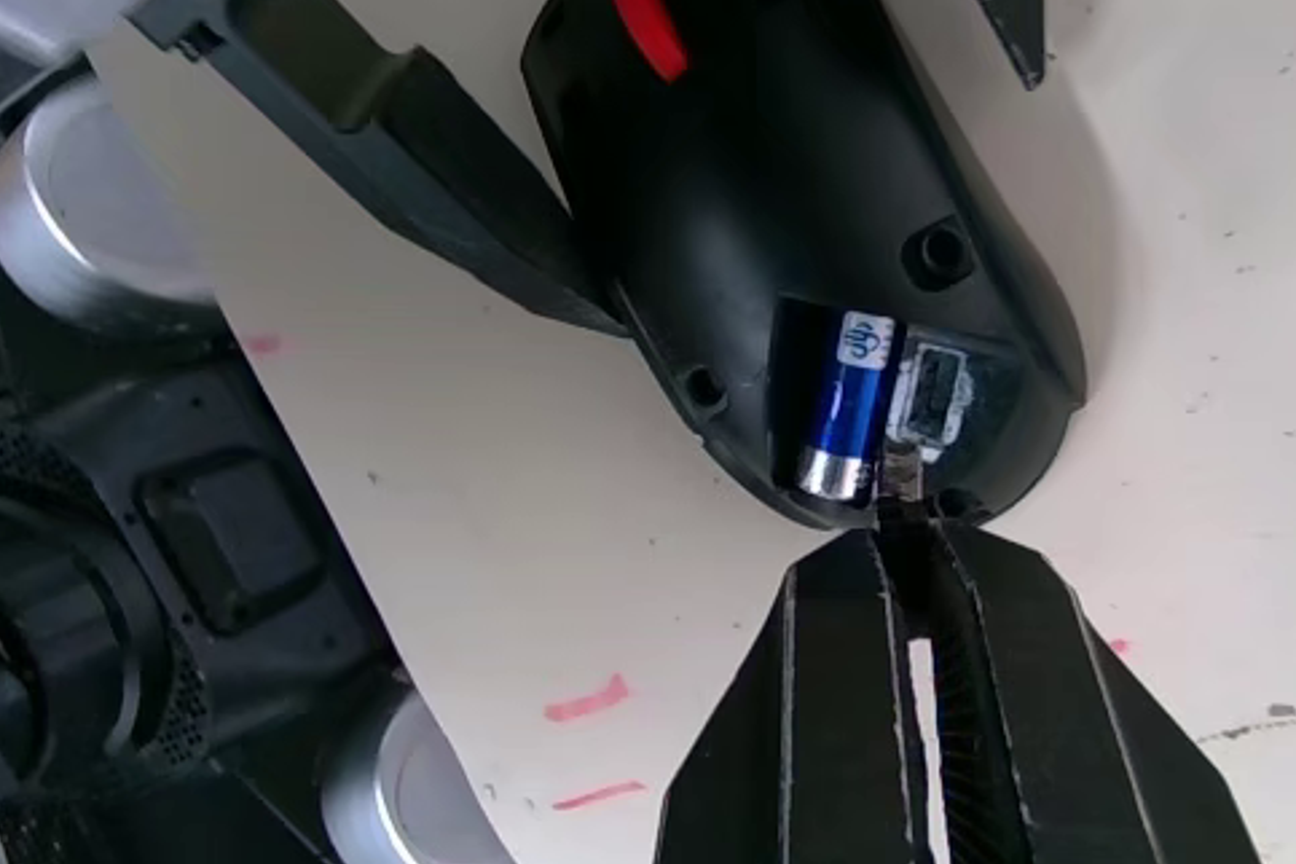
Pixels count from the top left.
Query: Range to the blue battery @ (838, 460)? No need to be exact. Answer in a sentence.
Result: Relative to the camera, the blue battery @ (838, 460) sits at a depth of 16 centimeters.
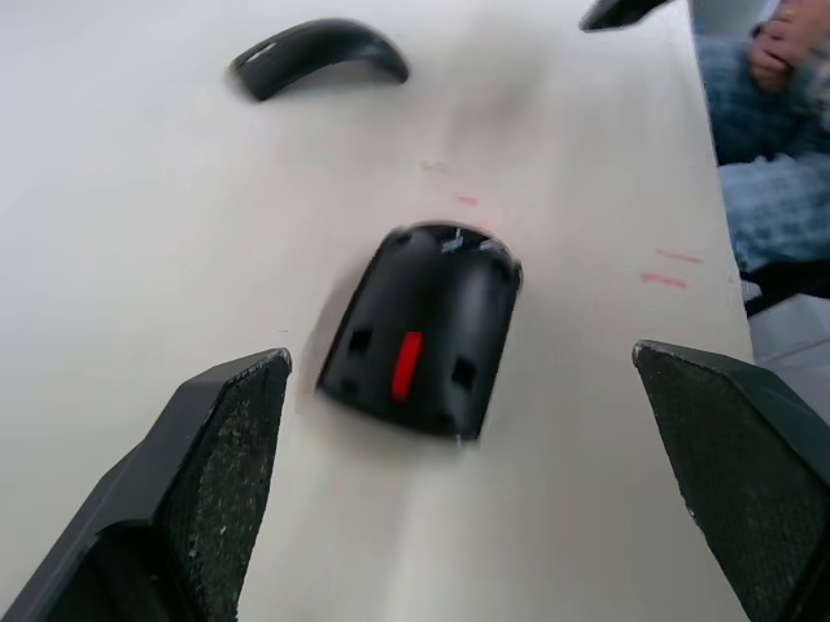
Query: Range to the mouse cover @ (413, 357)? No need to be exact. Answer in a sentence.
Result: Relative to the camera, the mouse cover @ (413, 357) sits at a depth of 17 centimeters.
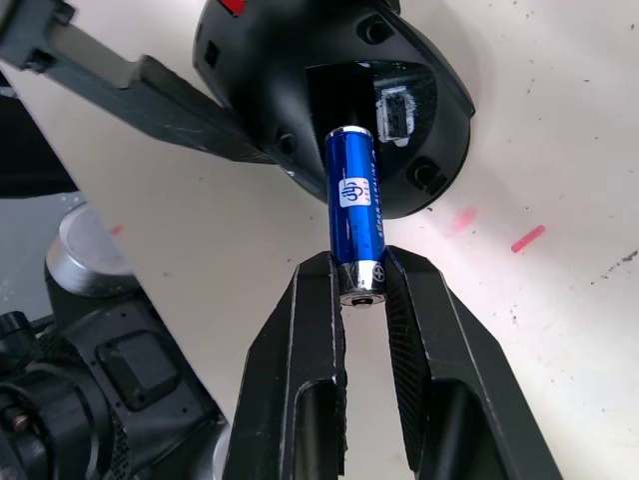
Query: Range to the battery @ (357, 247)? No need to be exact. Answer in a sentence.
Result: Relative to the camera, the battery @ (357, 247) sits at a depth of 9 centimeters.
